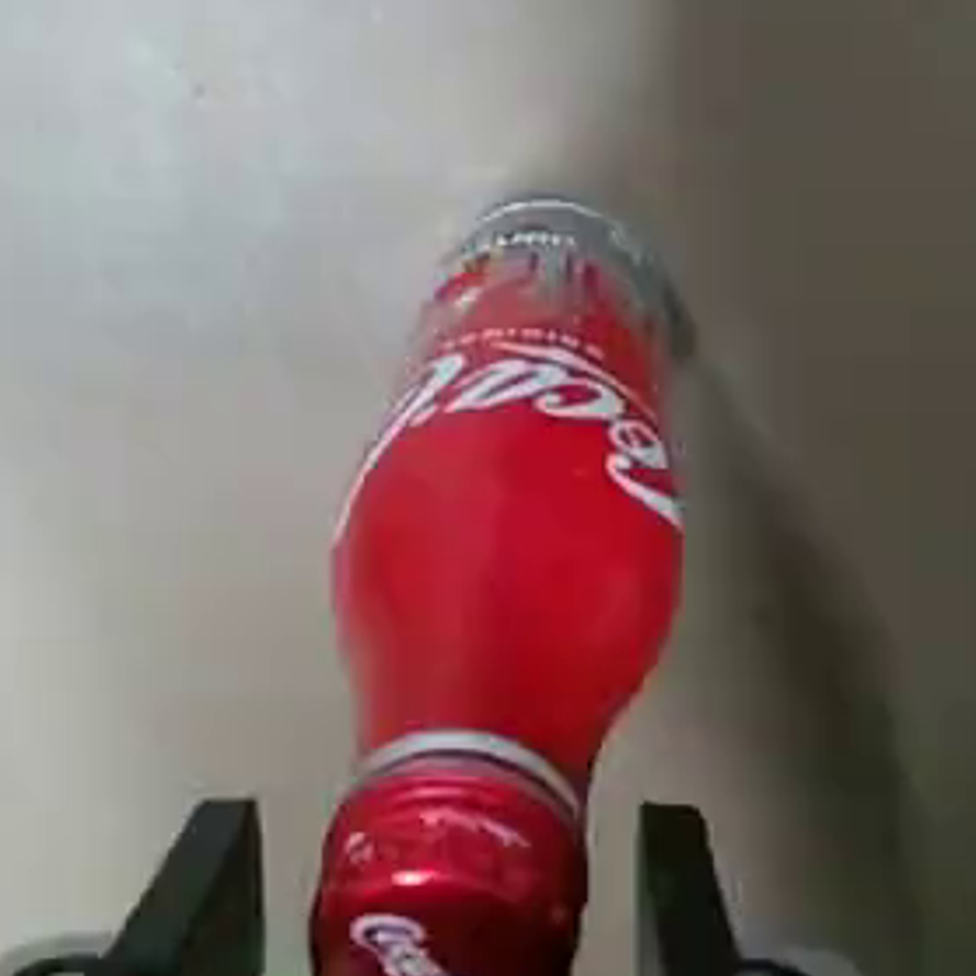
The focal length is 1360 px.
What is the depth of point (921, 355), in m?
0.293
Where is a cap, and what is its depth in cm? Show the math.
Pixel: (453, 893)
Opposite edges: (321, 886), (575, 934)
Span in the image = sqrt((575 - 321)^2 + (934 - 886)^2) = 258 px
Actual span ≈ 2.6 cm
Depth = focal length * actual span / span in the image = 1360 * 2.6 / 258 = 13.7 cm
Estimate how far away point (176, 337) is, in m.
0.308
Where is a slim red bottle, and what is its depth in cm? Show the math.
Pixel: (505, 554)
Opposite edges: (333, 583), (645, 673)
Span in the image = sqrt((645 - 333)^2 + (673 - 583)^2) = 325 px
Actual span ≈ 4.4 cm
Depth = focal length * actual span / span in the image = 1360 * 4.4 / 325 = 18.4 cm
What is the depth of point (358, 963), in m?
0.133
